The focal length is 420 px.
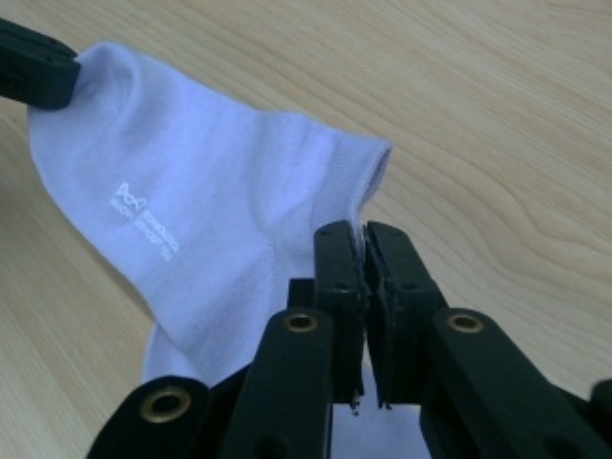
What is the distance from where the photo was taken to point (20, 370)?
7.66 inches

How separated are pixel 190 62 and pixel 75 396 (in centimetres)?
20.4

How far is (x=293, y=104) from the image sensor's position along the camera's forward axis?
0.798 feet

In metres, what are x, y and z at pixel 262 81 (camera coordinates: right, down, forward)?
(-0.026, -0.091, 0.255)

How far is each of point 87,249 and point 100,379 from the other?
68mm

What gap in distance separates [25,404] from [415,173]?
210mm

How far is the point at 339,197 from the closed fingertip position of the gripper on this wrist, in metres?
0.015

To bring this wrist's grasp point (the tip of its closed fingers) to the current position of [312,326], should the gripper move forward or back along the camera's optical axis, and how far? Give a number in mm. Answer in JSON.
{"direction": "back", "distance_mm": 41}

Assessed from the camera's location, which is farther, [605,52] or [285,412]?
[605,52]

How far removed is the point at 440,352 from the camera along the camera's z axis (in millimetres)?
66

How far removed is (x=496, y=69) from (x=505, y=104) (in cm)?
2.6

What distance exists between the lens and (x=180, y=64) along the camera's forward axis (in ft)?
0.894

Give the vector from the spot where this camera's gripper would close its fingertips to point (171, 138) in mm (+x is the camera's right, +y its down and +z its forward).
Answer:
(-71, -46, 69)

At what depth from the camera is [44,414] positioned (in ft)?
0.602

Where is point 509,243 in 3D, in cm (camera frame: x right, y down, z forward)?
(9.3, 0.7, 18.6)

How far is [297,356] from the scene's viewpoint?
2.47 inches

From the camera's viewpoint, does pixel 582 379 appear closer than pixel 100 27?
Yes

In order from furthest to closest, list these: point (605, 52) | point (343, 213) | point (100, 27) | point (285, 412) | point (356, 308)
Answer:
point (100, 27) > point (605, 52) > point (343, 213) > point (356, 308) > point (285, 412)

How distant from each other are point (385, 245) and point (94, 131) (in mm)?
149

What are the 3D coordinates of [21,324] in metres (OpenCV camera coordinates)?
(-0.137, 0.046, 0.205)

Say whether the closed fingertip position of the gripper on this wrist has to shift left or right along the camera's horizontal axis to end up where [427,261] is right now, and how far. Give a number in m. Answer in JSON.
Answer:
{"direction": "right", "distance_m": 0.043}

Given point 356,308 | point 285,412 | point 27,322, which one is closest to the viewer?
point 285,412

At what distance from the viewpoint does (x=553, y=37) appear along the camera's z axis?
0.239 metres

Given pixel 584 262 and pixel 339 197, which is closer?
pixel 339 197

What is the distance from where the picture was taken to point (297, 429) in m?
0.049

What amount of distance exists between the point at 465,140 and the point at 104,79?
176mm

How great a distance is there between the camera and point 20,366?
0.195 metres
